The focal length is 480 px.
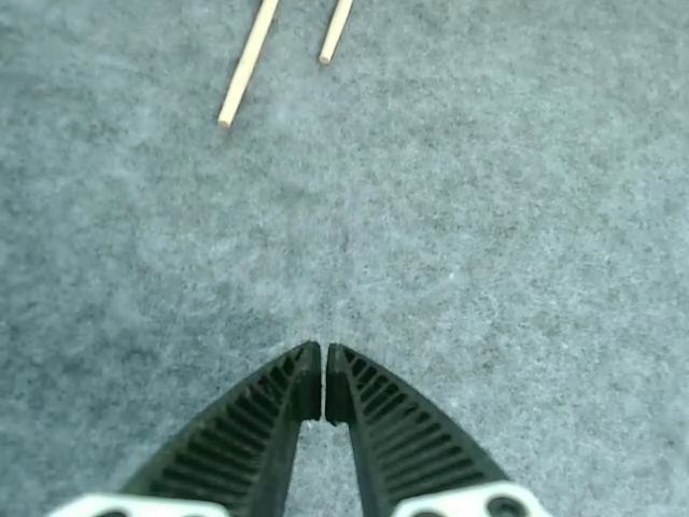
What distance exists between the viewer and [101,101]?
0.645 ft

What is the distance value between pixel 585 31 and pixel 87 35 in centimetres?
24.8

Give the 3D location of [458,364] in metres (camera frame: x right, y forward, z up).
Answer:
(0.036, 0.180, -0.040)

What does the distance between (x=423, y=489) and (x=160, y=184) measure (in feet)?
0.501

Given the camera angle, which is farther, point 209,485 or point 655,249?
point 655,249

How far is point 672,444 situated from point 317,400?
148 millimetres

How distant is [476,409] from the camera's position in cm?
17.4

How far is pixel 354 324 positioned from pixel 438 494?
10.3cm

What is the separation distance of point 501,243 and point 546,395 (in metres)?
0.062

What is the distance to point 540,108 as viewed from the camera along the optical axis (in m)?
0.237

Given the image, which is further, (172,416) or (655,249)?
(655,249)

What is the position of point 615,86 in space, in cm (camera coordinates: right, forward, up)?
(13.2, 25.3, 8.9)

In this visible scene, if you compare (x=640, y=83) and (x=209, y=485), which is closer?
(x=209, y=485)

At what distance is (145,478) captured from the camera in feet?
0.263

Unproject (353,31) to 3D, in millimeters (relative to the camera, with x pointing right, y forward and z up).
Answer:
(-4, 235, 109)

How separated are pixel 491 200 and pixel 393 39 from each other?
9.5 cm

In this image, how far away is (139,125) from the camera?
19.5 centimetres

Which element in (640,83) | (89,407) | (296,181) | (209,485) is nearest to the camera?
(209,485)

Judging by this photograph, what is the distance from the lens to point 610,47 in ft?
0.869

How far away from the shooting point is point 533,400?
0.180 metres

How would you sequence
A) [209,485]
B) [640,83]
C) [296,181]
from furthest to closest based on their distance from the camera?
[640,83]
[296,181]
[209,485]

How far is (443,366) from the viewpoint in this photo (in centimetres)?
17.8

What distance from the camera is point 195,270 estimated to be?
176 millimetres
